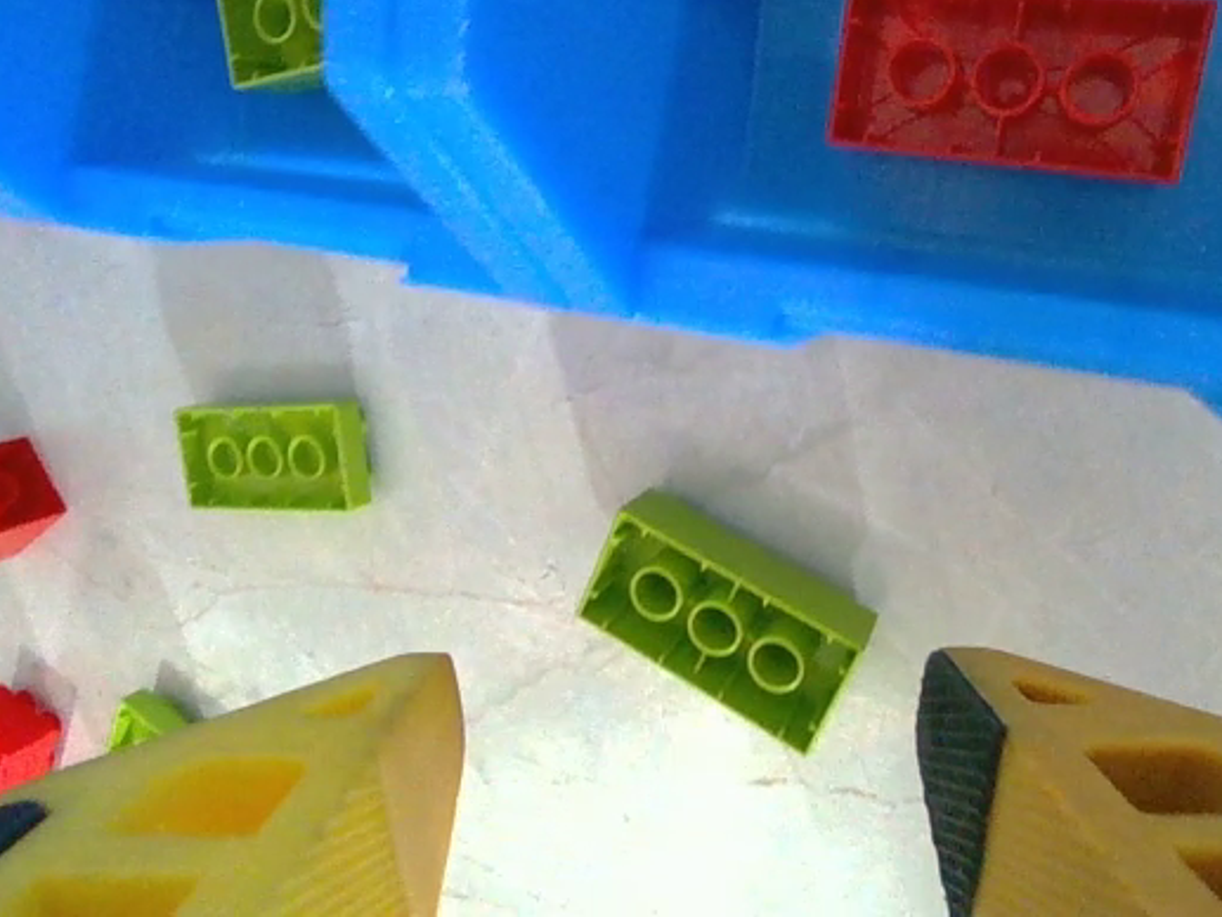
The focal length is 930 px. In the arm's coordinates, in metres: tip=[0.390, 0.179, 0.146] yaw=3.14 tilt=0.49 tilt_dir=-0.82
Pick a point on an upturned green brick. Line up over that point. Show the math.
Upturned green brick: at (729, 620)
Going straight down, the gripper lands at: (883, 445)
Offset right in the image ~ -0.035 m
Offset up in the image ~ -0.044 m
Image right, in the arm's axes = (cos(yaw), sin(yaw)) = (cos(3.14), sin(3.14)) = (-1.000, 0.002)
Image up, in the arm's axes = (-sin(yaw), cos(yaw)) = (-0.002, -1.000)
Move = offset right * image right + offset up * image up = -0.035 * (-1.000, 0.002) + (-0.044) * (-0.002, -1.000) = (0.035, 0.044) m
New position = tip + move = (0.390, 0.179) + (0.035, 0.044) = (0.425, 0.223) m
Distance to move = sqrt(0.035**2 + 0.044**2) = 0.056 m
Already lined up (within 0.02 m)? 0.056 >= 0.02, so no
